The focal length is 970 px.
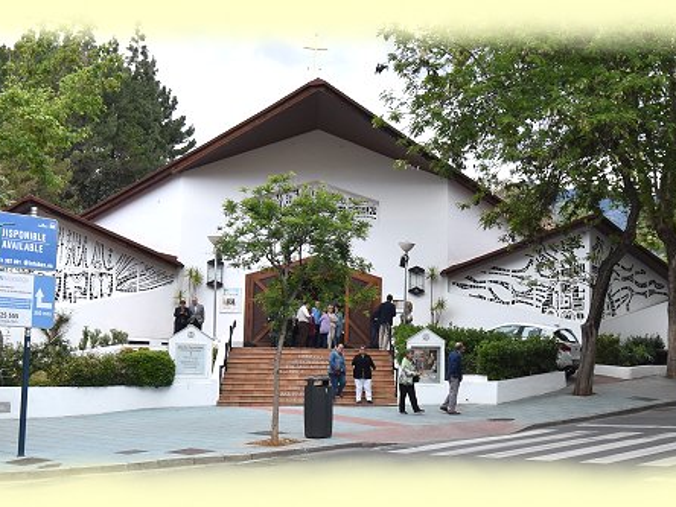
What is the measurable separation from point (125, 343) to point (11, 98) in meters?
13.5

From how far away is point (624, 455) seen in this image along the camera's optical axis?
16.1 m

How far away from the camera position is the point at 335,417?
880 inches

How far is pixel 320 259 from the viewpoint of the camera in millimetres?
18793

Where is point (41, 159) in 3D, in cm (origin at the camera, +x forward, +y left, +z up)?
(1813, 566, 181)

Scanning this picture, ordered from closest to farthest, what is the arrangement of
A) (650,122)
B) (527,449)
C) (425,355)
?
(527,449)
(650,122)
(425,355)

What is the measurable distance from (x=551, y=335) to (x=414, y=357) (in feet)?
21.6

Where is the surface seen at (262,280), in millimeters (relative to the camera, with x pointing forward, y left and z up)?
(33213, 2591, -943)

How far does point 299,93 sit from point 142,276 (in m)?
8.12

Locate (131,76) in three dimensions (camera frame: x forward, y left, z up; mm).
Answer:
(56676, 12224, 10492)

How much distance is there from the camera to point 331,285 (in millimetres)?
18999

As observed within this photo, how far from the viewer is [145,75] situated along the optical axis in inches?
2295

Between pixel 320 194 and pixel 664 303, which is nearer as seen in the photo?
pixel 320 194

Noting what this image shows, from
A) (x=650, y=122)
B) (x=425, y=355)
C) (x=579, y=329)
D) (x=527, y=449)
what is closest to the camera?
(x=527, y=449)

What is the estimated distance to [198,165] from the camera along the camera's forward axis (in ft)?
109

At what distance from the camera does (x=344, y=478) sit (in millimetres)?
13584

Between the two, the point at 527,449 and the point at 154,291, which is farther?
the point at 154,291

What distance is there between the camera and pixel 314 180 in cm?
3337

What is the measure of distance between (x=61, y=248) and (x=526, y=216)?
14661 millimetres

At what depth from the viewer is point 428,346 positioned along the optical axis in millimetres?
25793

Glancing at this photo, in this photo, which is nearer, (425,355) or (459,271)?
(425,355)

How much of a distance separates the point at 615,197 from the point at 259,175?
12.7 meters

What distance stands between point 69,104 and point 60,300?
1377 cm
